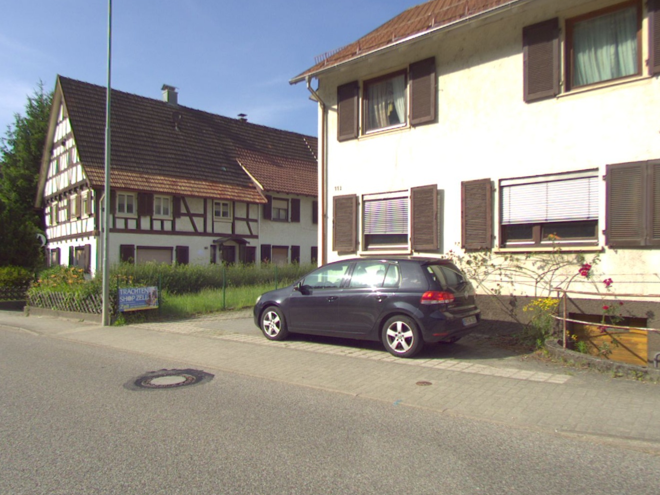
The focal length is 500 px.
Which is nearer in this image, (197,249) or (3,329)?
(3,329)

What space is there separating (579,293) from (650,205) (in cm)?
210

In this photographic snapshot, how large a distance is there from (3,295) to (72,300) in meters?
7.01

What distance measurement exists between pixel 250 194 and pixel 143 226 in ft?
20.7

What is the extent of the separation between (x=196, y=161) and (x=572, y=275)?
2078cm

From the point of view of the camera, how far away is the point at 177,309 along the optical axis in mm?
12988

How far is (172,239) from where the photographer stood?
74.3 feet

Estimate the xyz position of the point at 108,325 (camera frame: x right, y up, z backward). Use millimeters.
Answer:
(-5149, -1774, -11156)

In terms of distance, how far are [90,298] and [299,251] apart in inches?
661

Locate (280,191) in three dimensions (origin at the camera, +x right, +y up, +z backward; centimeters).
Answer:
(-273, 294, -2685)

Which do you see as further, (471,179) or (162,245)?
(162,245)

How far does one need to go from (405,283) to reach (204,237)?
1807cm

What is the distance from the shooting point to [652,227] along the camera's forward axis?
7862 millimetres

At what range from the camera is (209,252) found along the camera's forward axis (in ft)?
79.0

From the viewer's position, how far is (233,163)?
27438mm

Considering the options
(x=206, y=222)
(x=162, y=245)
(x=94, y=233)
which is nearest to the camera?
(x=94, y=233)

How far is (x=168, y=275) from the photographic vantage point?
1694 cm

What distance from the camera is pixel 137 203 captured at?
21.6 metres

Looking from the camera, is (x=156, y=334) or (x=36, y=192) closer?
(x=156, y=334)

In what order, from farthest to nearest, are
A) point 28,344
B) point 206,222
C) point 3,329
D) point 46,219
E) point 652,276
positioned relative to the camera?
point 46,219
point 206,222
point 3,329
point 28,344
point 652,276

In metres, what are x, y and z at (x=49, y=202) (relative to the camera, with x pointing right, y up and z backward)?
(-14.86, 2.33, -25.36)

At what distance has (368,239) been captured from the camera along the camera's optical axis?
1131cm

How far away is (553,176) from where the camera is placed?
889cm
